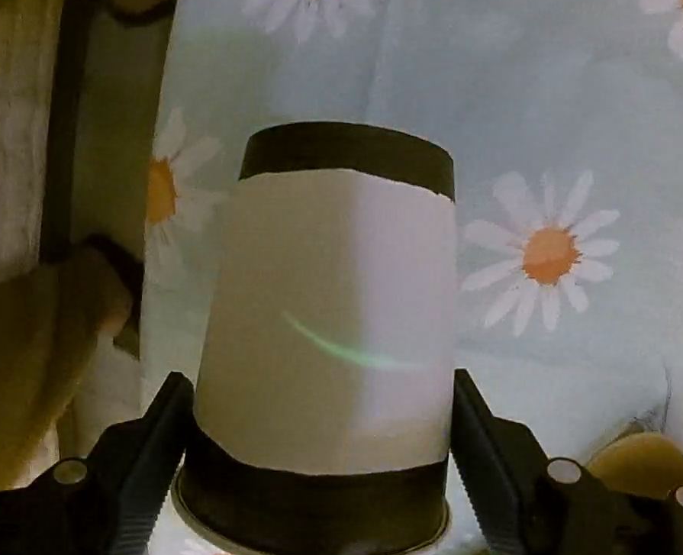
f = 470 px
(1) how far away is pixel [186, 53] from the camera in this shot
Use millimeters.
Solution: I'd say 146 mm.
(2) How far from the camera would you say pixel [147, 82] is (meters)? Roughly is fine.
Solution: The camera is 0.54 m from pixel [147, 82].
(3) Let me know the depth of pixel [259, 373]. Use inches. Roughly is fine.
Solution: Maybe 3 in.
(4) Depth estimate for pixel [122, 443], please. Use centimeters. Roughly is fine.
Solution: Roughly 8 cm from the viewpoint.
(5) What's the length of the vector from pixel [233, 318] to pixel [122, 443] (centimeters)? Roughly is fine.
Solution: About 3 cm, straight-line.
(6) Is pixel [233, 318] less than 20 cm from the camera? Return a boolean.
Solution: true
